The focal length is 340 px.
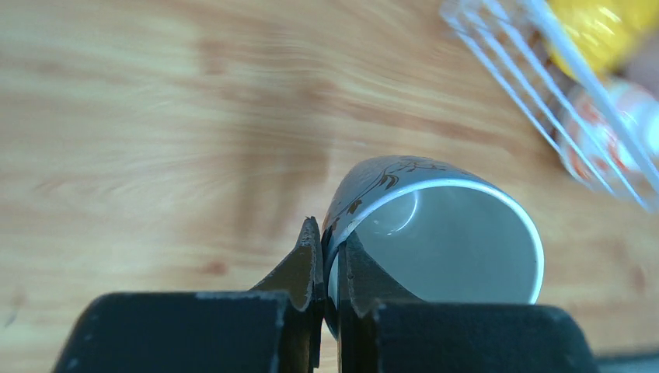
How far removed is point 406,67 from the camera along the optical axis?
12.14 inches

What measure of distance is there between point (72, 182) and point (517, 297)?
27.9 centimetres

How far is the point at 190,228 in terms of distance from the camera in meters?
0.26

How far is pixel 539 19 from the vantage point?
0.696 feet

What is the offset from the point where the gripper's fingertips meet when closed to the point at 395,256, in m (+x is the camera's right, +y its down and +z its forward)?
(0.033, 0.018, 0.030)

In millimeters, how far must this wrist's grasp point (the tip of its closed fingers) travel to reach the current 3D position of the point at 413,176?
49

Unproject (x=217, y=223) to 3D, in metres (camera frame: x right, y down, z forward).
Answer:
(-0.095, 0.027, 0.271)

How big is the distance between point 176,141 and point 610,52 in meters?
0.40

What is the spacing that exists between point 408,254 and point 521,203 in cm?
27.3

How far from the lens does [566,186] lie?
407 millimetres

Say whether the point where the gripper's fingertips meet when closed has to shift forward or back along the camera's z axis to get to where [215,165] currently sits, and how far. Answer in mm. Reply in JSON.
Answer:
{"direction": "forward", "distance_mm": 114}

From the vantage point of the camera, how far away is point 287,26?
26.6 cm

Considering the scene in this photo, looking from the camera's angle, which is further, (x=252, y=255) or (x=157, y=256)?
(x=252, y=255)

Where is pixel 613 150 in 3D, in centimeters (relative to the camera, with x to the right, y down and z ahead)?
(27.4, -3.9, 32.7)

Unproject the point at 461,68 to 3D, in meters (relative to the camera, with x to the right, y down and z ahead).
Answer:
(0.125, -0.119, 0.329)

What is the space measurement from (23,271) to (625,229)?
2.177 ft

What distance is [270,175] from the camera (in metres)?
0.28

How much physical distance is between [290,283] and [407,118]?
10.38 inches

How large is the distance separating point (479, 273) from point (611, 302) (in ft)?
1.58

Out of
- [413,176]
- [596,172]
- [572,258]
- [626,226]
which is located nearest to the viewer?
[413,176]

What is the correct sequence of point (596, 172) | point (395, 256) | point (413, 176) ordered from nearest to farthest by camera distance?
point (413, 176), point (395, 256), point (596, 172)

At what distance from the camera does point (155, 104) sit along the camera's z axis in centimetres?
24.2

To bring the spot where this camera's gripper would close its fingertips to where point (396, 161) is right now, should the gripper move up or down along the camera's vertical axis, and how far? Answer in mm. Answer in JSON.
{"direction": "up", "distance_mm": 30}

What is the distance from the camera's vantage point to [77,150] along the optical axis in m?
0.23

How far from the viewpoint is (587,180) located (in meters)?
0.36

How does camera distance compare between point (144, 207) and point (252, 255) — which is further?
point (252, 255)

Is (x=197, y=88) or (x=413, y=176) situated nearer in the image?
(x=413, y=176)
